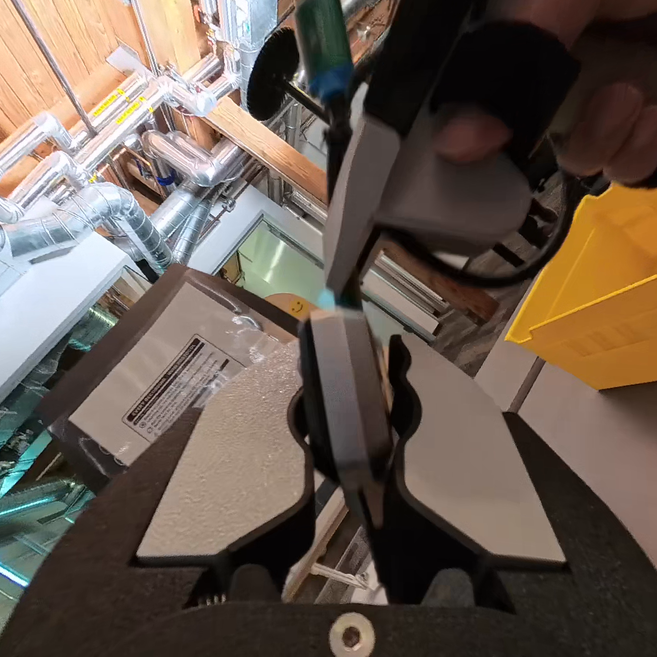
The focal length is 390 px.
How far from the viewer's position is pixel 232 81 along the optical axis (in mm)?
2994

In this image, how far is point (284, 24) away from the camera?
13.172 ft

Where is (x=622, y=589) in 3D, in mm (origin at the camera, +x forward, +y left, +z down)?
(52, -45, 40)

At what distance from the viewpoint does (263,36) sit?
120.70 inches

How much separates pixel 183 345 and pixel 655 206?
0.530 m

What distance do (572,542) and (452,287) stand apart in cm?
320.3

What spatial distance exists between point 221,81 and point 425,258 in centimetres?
336.0

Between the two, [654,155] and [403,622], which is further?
[654,155]

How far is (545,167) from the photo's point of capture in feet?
8.313

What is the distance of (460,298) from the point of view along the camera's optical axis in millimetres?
3099

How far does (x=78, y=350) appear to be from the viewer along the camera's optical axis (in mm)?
4118

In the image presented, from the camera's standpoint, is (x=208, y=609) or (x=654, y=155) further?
(x=654, y=155)

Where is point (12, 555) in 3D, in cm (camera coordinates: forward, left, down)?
(466.5, 372.7, 273.9)

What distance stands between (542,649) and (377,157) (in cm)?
12.1

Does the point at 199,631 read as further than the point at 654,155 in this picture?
No

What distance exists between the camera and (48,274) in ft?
8.887

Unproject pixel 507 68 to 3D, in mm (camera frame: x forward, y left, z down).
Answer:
(109, -49, -69)

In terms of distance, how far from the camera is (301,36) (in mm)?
150

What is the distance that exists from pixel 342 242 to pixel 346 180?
1.9 centimetres

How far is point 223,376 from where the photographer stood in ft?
1.499
